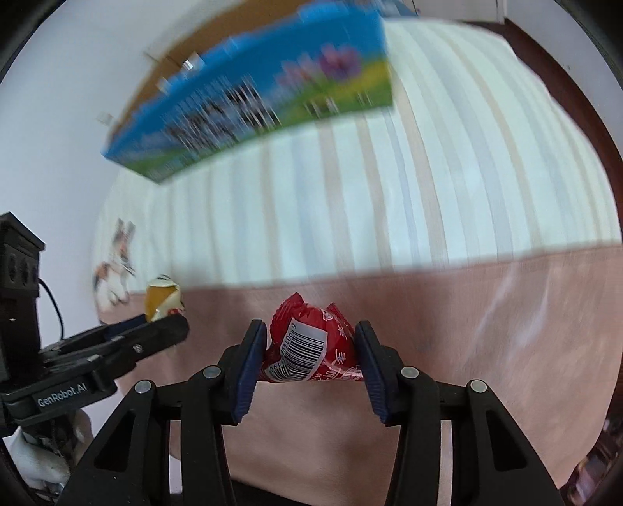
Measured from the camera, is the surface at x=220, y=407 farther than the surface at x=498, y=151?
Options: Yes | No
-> No
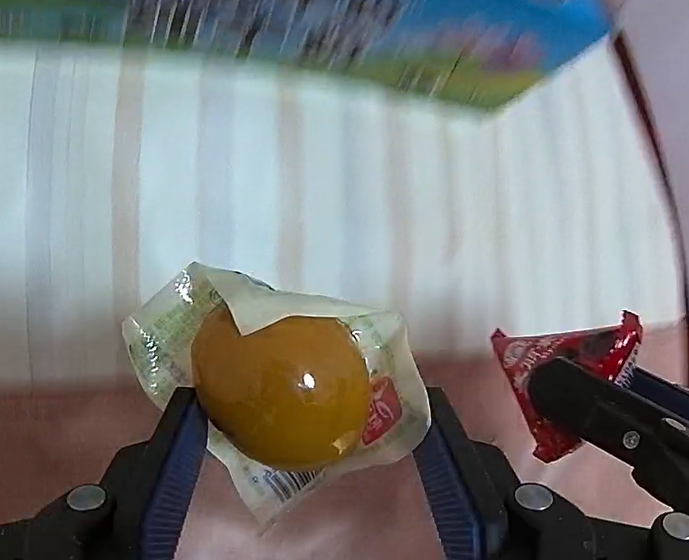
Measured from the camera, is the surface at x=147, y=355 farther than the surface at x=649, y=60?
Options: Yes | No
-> No
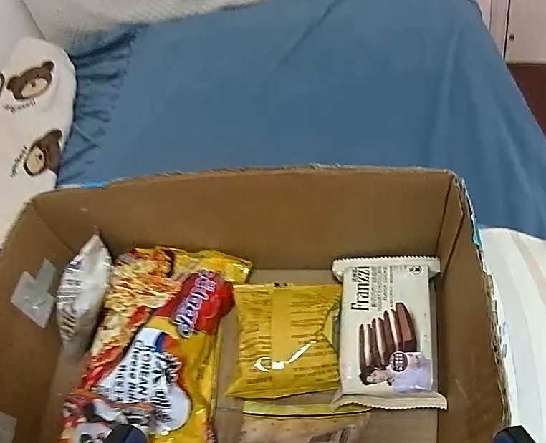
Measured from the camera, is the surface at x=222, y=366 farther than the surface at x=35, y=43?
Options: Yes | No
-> No
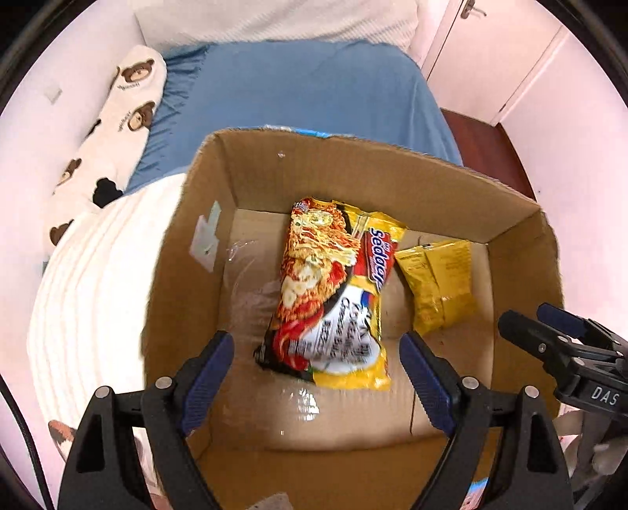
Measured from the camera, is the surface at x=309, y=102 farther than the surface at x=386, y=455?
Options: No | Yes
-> Yes
